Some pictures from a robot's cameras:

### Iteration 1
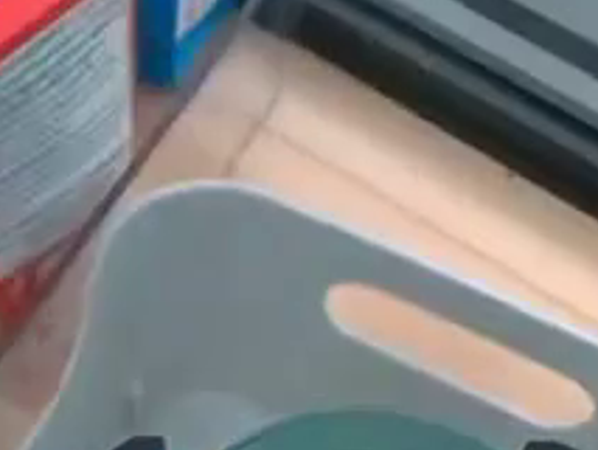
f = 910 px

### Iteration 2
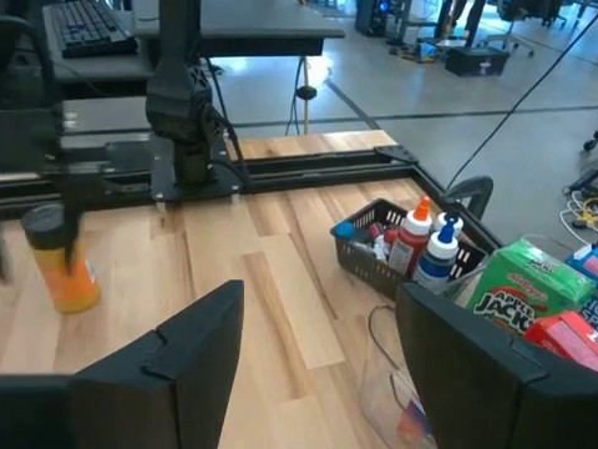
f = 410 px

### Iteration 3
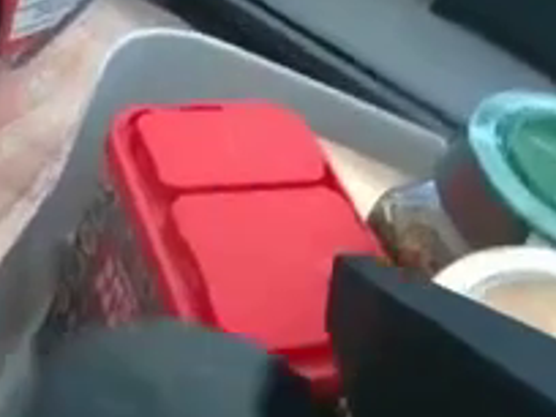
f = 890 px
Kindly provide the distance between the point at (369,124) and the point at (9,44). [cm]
approx. 9.2 centimeters
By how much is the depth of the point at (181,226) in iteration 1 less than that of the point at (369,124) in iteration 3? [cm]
3.6 centimeters
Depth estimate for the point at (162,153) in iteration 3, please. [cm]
approx. 17.9 centimeters
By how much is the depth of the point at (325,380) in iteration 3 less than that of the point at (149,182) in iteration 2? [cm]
44.3 centimeters
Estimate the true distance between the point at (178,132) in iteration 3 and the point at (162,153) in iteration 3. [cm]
approx. 0.8 centimeters
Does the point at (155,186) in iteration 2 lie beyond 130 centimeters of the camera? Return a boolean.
false
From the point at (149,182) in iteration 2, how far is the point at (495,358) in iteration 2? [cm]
approx. 60.0 centimeters
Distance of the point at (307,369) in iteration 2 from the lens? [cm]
approx. 39.4 centimeters
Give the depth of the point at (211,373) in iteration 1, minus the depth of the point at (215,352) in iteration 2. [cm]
14.2 centimeters
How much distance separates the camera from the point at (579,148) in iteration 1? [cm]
approx. 28.8 centimeters
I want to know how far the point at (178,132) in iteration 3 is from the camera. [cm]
approx. 18.6 centimeters
